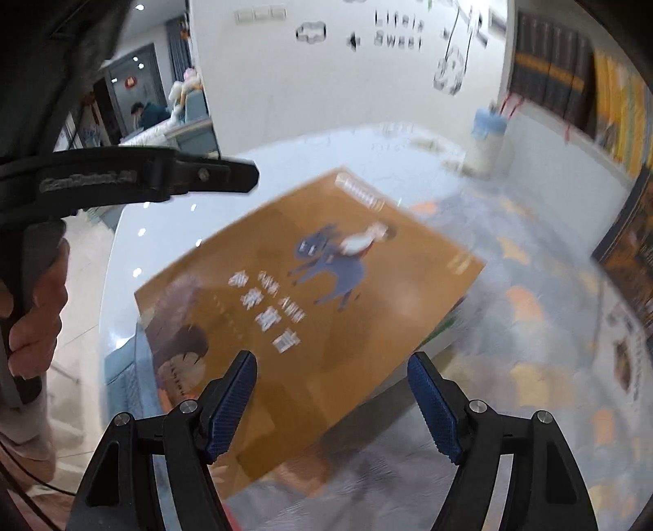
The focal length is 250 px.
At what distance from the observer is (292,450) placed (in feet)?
0.33

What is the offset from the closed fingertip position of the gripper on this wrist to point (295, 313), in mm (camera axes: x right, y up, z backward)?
(-20, 23, -12)

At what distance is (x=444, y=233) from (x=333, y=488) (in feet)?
0.89

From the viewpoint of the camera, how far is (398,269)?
0.15m

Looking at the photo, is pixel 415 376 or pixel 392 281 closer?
pixel 415 376

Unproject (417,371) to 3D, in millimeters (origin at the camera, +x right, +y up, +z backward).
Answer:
(37, -35, -98)

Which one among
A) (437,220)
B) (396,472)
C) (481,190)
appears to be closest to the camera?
(396,472)

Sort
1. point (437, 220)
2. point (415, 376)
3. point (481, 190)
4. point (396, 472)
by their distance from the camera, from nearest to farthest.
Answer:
point (415, 376) → point (396, 472) → point (437, 220) → point (481, 190)

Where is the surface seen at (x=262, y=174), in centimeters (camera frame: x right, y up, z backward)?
(-11.2, 19.2, -37.7)

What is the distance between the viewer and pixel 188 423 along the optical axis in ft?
0.20

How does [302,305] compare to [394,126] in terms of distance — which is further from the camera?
[394,126]

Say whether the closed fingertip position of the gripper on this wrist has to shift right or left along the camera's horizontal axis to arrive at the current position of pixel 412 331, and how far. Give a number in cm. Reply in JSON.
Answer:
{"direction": "right", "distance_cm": 4.4}

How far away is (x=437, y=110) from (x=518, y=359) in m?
2.04

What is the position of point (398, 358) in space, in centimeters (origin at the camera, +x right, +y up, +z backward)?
(3.5, -3.5, -12.3)

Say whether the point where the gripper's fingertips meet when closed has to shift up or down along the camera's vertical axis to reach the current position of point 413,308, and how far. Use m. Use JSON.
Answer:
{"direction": "up", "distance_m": 0.026}

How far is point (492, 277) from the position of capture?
22.6 cm

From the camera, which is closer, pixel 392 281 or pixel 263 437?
pixel 263 437

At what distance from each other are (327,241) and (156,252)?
9.87 inches

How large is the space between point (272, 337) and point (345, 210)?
109 mm

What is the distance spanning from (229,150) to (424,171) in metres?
1.14

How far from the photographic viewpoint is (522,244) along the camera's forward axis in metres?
0.27

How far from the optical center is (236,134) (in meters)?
1.06

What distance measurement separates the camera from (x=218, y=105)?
2.969ft

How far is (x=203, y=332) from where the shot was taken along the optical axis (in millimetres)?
137

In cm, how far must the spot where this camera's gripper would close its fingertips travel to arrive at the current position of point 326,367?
0.7

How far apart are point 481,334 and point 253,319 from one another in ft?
0.61

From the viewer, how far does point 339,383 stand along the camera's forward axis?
0.12 metres
